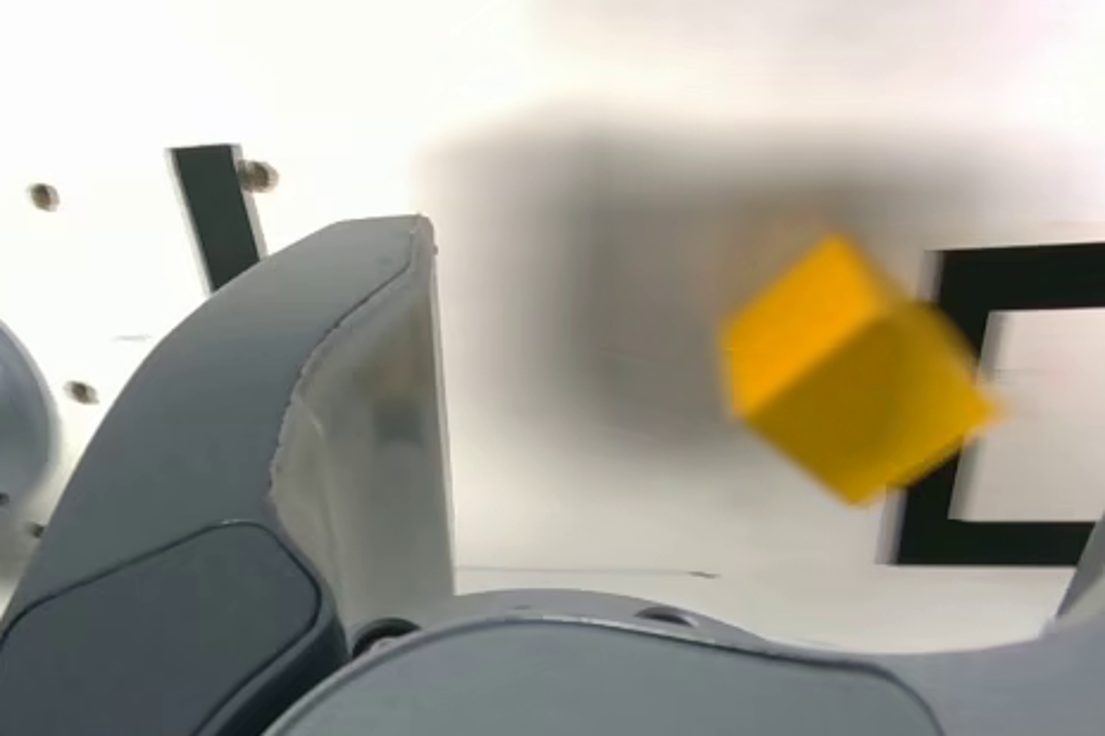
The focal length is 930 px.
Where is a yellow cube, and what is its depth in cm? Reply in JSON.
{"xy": [844, 370], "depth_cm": 20.1}
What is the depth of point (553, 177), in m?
0.233
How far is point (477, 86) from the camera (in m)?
0.225
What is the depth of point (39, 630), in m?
0.069
